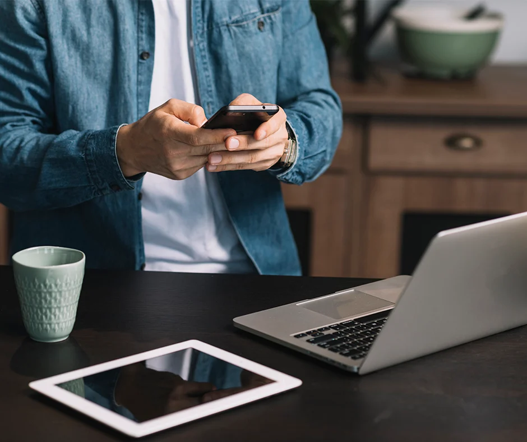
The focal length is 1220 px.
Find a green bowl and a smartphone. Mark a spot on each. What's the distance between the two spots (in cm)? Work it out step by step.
Green bowl: pixel (444, 41), depth ≈ 319.1 cm
Smartphone: pixel (241, 118), depth ≈ 164.4 cm
Gap across the image ≈ 60.4 cm
Depth gap = 319.1 − 164.4 = 154.7 cm
Straight-line distance = √(gap across the image² + depth gap²) = √(60.4² + 154.7²) = 166.1 cm
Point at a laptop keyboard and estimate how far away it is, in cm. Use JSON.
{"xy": [347, 335], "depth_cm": 149.4}
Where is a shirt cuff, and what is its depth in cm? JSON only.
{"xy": [106, 162], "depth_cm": 185.8}
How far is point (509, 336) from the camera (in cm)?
154.8
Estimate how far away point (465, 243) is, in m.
1.40
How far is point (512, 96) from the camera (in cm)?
304.7
